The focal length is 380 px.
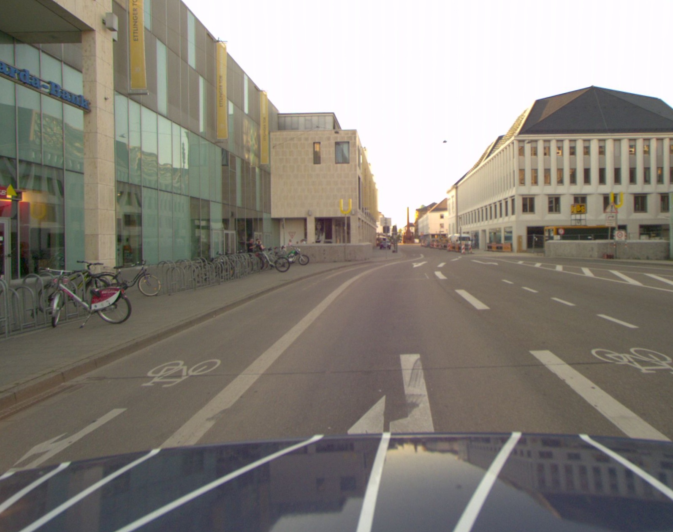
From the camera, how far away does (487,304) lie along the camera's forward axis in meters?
8.68

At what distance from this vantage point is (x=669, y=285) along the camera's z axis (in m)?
10.4

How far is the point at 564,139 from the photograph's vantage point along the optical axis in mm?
39370

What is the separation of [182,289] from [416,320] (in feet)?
33.4

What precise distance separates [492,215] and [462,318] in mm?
50273

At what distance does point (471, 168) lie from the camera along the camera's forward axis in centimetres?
7052

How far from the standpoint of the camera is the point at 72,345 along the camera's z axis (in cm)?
695

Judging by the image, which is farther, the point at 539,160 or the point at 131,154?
the point at 539,160

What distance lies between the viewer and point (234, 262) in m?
15.6

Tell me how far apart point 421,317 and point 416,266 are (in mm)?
13352

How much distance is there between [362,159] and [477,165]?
85.3 ft

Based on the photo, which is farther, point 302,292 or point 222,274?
point 222,274

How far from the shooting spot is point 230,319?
9.03 metres

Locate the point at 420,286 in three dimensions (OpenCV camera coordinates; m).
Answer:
(2.82, 0.69, 12.41)

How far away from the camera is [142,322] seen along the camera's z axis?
860 cm

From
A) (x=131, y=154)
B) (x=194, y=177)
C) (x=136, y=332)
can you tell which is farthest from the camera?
(x=194, y=177)

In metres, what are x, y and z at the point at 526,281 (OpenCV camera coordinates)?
(6.46, 0.54, 12.27)

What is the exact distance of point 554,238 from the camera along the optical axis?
112 ft

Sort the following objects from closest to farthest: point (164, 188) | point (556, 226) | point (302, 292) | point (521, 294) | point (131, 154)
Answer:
point (521, 294) < point (302, 292) < point (131, 154) < point (164, 188) < point (556, 226)

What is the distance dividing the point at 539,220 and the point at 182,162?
117 ft

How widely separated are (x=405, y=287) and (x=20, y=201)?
1444cm

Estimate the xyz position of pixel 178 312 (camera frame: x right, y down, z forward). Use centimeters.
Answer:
(-352, 104, 951)

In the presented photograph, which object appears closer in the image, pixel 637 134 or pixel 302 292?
pixel 302 292
